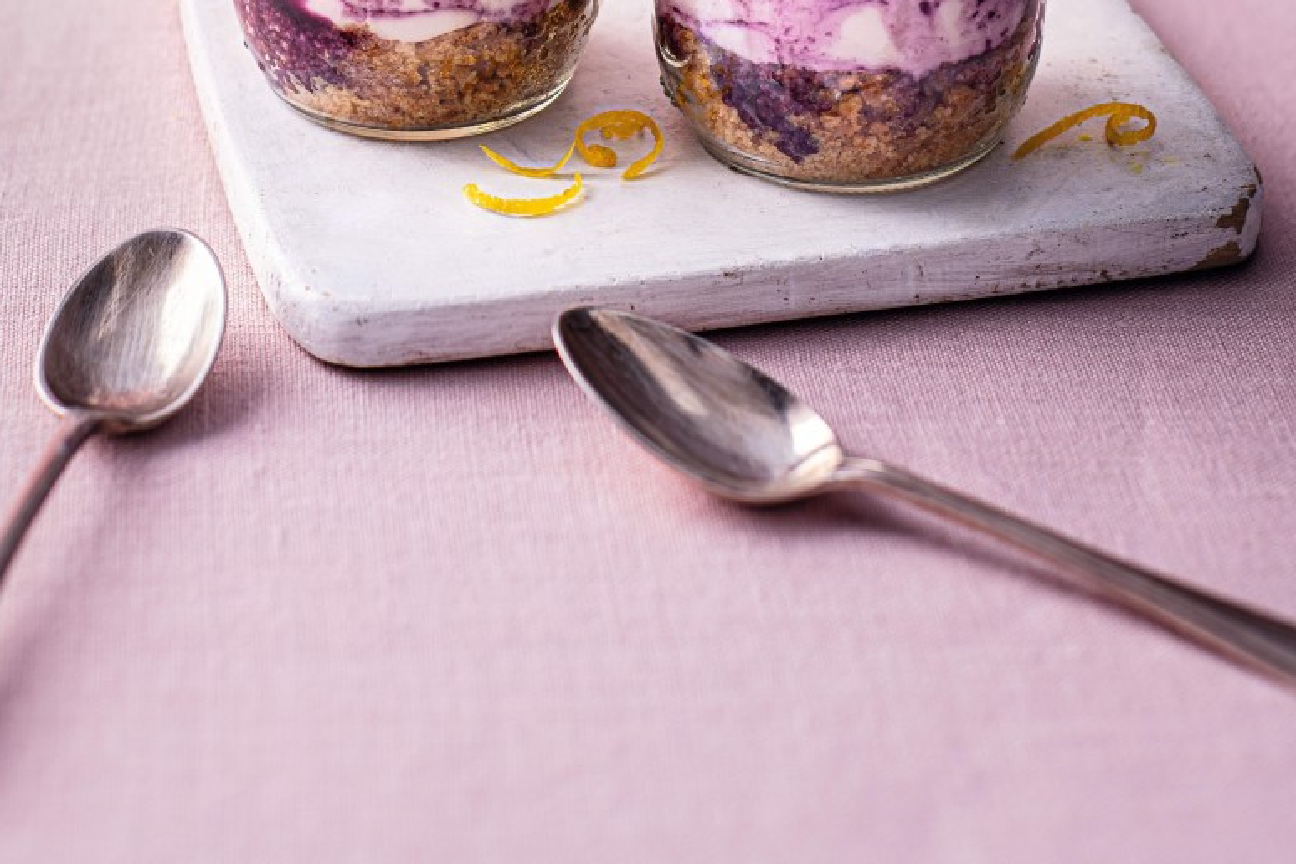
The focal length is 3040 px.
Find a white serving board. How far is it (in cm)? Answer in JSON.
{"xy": [695, 213], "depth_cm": 56.2}
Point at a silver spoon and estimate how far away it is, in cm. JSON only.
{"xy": [94, 387], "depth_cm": 52.2}
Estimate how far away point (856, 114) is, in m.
0.553
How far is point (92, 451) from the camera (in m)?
0.515
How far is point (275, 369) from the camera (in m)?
0.539
